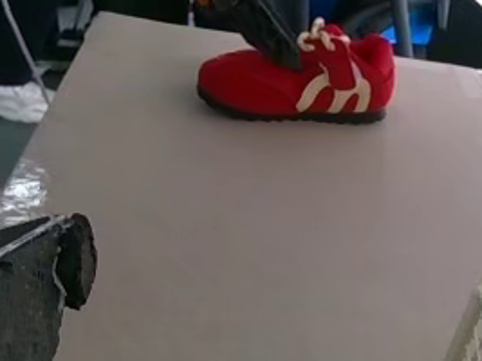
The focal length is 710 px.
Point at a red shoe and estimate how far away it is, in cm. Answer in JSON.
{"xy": [345, 82], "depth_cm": 58.9}
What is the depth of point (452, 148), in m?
0.596
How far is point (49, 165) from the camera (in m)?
0.509
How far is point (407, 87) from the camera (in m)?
0.680
